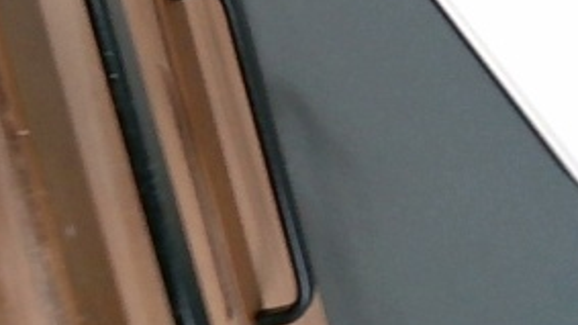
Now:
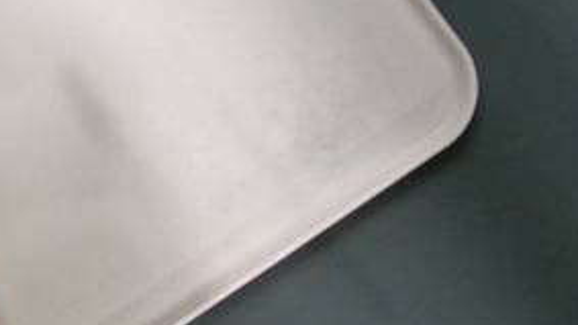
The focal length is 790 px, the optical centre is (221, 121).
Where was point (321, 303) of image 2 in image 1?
out of view
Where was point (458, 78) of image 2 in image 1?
out of view
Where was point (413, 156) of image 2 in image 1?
out of view
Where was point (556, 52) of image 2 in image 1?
out of view
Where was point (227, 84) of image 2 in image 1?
out of view
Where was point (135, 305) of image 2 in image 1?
out of view
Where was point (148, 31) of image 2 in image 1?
out of view
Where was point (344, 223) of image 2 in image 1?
out of view
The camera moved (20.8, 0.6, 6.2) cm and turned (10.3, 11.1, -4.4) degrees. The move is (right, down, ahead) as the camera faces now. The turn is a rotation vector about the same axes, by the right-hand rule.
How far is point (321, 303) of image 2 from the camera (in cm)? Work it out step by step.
Match in image 1: out of view, so can't triangulate
Depth by eye ≈ 37.9 cm
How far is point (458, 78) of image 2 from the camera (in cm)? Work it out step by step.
Match in image 1: out of view, so can't triangulate
Depth by eye ≈ 38.2 cm
